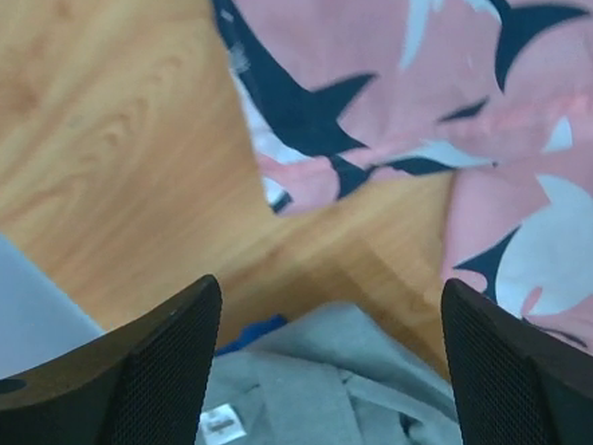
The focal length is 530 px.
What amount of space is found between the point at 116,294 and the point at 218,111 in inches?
6.84

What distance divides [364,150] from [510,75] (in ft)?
0.236

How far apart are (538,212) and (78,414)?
9.26 inches

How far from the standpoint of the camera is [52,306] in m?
0.467

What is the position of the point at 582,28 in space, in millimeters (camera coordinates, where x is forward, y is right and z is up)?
(199, 114, 77)

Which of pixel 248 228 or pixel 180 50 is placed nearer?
pixel 180 50

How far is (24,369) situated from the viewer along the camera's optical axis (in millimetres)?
428

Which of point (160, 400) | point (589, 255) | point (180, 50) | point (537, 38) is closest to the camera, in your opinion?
point (160, 400)

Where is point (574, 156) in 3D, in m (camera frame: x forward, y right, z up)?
(0.236, 0.131, 0.031)

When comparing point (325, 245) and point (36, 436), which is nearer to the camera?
point (36, 436)

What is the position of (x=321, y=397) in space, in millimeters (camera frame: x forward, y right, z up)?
(285, 14, -96)

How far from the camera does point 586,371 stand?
0.081 m

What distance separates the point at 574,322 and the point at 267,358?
159mm

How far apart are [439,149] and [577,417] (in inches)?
7.31

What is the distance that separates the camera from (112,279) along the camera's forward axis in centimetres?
39.3

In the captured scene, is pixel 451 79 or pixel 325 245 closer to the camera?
pixel 451 79

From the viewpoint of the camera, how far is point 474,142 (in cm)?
23.2

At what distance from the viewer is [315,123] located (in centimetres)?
25.0

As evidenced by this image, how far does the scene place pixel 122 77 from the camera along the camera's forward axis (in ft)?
1.029

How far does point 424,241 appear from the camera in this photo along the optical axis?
1.004 ft

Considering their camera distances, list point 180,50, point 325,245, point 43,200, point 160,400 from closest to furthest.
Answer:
point 160,400
point 180,50
point 325,245
point 43,200

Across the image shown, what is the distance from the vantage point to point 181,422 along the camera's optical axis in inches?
4.45

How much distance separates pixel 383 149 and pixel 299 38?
0.211 ft
